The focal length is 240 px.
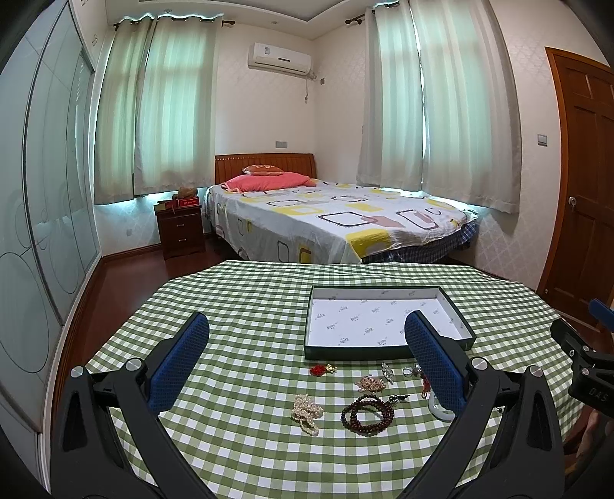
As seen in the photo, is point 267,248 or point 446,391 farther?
point 267,248

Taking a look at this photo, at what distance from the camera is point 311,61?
2461 millimetres

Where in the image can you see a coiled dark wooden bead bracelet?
(367, 413)

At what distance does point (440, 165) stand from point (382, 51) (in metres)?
1.316

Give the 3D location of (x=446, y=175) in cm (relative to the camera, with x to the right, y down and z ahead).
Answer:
(112.6, -58.6, 161.0)

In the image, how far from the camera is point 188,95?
1861 mm

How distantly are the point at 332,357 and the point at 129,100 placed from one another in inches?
103.42

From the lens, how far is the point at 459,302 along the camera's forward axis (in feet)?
1.679

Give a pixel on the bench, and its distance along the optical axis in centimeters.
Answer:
(238,307), 52.3 centimeters

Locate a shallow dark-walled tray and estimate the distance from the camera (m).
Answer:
(384, 347), 0.352 m

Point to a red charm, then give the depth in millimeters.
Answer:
(321, 369), 344 millimeters

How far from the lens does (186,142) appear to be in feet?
6.734

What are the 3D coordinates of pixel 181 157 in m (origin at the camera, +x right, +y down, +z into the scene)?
(-1.298, -0.938, 2.066)

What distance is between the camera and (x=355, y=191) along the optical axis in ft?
6.673

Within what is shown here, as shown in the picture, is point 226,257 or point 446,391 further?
point 226,257

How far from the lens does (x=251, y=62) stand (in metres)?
2.126

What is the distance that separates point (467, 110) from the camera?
1278 millimetres

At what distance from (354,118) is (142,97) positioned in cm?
230.0

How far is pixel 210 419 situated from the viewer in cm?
24.6

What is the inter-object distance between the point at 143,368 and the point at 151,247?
8.728 ft

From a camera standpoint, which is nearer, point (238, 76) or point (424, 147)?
point (424, 147)
